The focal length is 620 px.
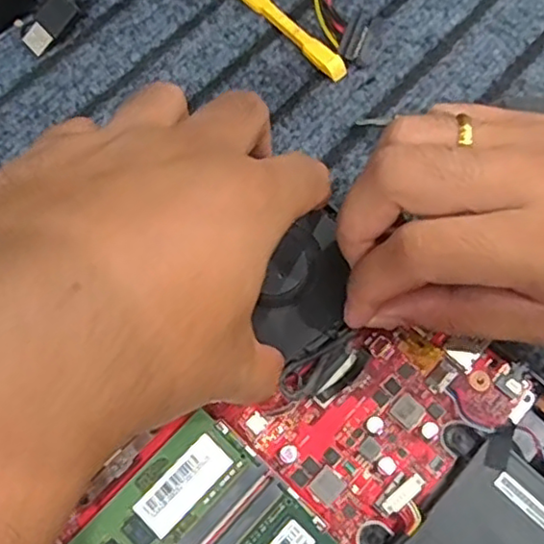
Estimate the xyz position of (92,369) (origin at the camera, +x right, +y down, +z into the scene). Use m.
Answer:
(-0.033, 0.018, 0.115)

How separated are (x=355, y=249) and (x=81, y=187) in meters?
0.109

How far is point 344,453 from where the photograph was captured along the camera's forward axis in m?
0.233

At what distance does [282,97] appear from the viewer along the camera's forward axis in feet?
1.007

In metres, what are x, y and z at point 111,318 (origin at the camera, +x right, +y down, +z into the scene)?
(-0.031, 0.009, 0.121)

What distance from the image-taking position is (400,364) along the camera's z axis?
0.803ft

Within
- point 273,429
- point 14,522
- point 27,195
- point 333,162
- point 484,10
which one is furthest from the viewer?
point 484,10

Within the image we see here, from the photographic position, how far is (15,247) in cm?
12.1

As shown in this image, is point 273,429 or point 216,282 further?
point 273,429

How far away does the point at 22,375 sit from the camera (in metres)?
0.107

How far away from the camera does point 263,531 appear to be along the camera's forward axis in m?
0.220

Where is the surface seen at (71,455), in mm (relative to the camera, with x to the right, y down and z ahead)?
(-36, 33, 111)

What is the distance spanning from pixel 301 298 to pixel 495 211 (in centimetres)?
8.4

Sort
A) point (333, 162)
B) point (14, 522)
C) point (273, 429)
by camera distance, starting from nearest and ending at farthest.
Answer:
1. point (14, 522)
2. point (273, 429)
3. point (333, 162)

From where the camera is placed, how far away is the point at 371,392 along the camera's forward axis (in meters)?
0.242

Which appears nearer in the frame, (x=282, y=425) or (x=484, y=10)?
(x=282, y=425)

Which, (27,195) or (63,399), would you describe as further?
(27,195)

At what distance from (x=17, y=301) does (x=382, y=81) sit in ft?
0.801

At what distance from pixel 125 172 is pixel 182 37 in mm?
191

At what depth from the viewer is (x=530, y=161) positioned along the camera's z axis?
0.197 meters

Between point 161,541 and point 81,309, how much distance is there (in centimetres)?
13.3

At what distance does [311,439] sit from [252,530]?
3.9 cm

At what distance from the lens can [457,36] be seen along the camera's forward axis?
321mm
